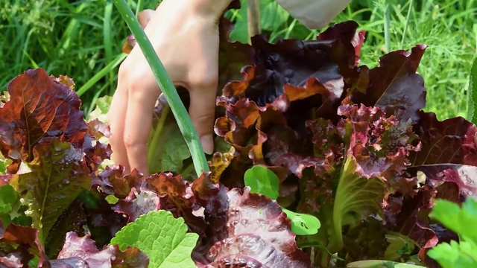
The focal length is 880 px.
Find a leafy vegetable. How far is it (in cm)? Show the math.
Location: (51, 182)
Edge pixels: (34, 226), (68, 143)
Size in pixels = √((68 − 34)² + (226 − 143)²) = 90 px
True size ≈ 7.6 cm
Depth = focal length × true size ÷ size in pixels = 880 × 7.6 ÷ 90 = 74.3 cm
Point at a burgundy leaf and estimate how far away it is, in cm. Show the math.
Location: (396, 85)
Edge pixels: (381, 109), (420, 45)
Size in pixels = √((420 − 381)² + (109 − 45)²) = 75 px
True size ≈ 7.3 cm
Depth = focal length × true size ÷ size in pixels = 880 × 7.3 ÷ 75 = 85.7 cm
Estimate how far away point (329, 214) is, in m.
0.852
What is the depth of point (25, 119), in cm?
74.4
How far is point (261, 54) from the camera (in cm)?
87.1
